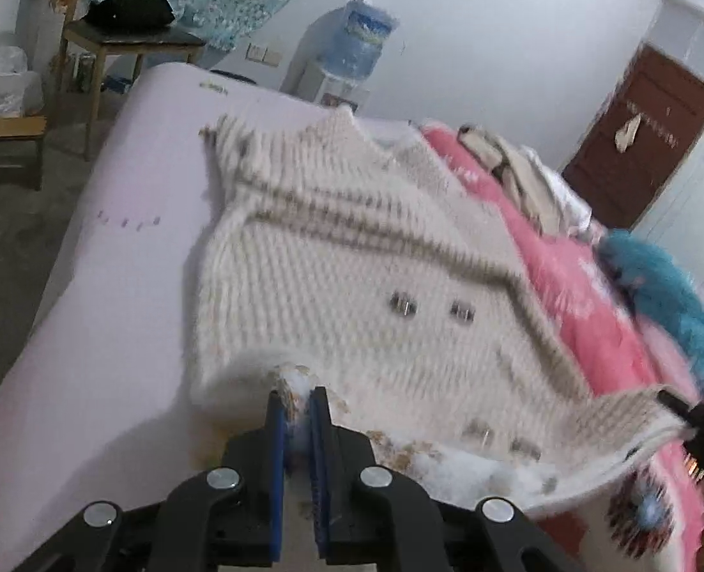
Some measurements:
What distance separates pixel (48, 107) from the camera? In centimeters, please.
108.2 centimeters
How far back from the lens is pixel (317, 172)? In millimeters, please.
451 millimeters
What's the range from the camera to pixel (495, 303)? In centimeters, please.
44.8 centimeters
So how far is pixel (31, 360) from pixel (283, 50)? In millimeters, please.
1902 millimeters
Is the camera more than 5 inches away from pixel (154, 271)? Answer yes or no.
yes
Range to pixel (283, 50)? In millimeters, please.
1655 millimeters
